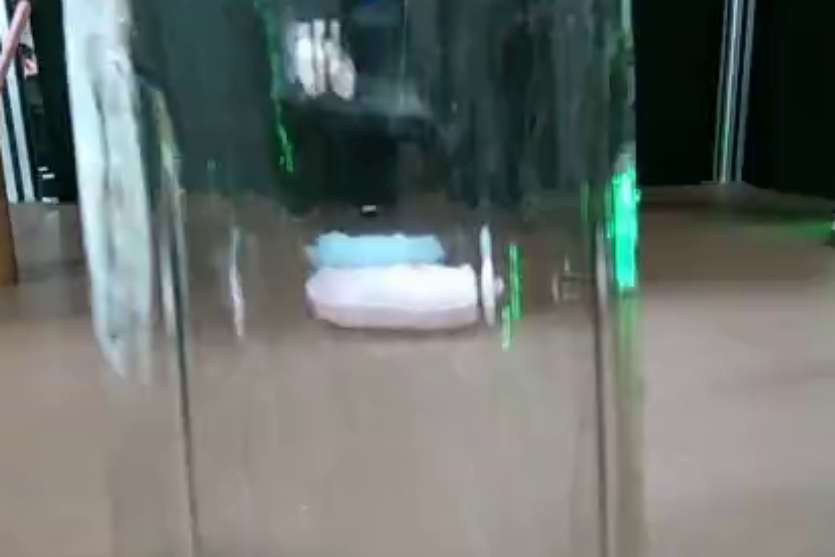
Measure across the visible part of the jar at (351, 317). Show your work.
Actual size ~ 7.8 cm
Endpoints: (95, 328), (633, 306)
Apparent size = sqrt((633 - 95)**2 + (328 - 306)**2) = 538 px
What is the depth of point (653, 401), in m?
0.36
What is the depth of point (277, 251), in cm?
10.7
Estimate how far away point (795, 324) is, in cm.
48.4
